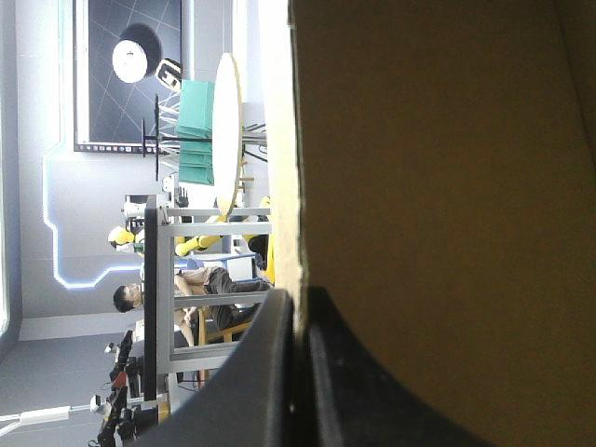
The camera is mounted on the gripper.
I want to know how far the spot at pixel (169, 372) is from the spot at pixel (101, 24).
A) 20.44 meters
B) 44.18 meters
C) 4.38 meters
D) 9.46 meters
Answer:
C)
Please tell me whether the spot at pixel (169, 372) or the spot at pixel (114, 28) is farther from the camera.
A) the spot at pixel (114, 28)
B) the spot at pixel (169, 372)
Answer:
A)
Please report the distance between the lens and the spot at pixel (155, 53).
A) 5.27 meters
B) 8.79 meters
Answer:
A)
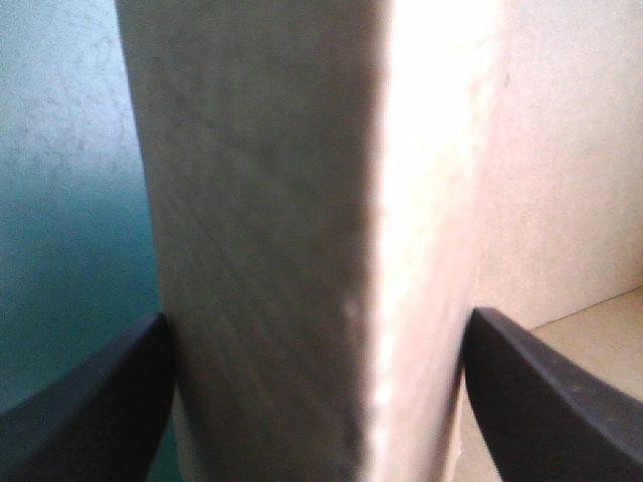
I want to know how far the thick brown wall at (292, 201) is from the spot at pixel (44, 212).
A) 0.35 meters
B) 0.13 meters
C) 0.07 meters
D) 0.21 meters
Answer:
D)
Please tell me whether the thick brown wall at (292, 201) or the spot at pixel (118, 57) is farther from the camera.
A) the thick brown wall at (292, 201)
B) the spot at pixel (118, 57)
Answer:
B)
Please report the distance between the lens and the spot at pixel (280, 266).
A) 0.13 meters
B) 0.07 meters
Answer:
B)
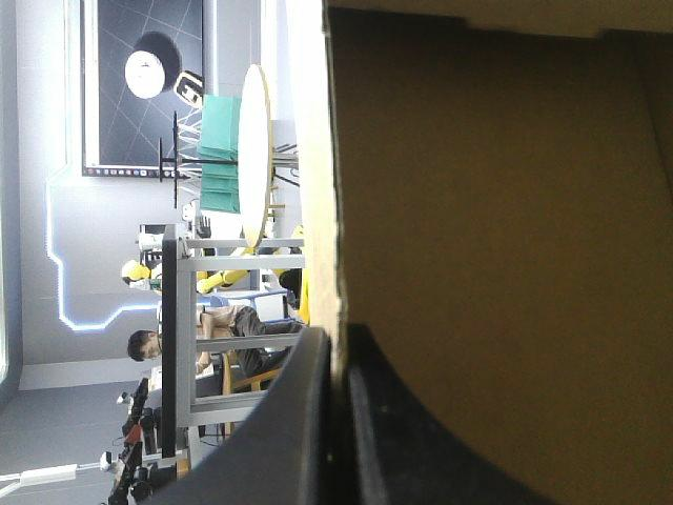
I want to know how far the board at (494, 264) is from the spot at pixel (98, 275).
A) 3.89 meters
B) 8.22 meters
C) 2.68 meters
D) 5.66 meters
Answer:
D)
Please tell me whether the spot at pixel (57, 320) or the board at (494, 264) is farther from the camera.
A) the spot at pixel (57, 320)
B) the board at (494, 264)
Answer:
A)
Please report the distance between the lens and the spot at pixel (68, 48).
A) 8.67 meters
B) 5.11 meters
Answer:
B)
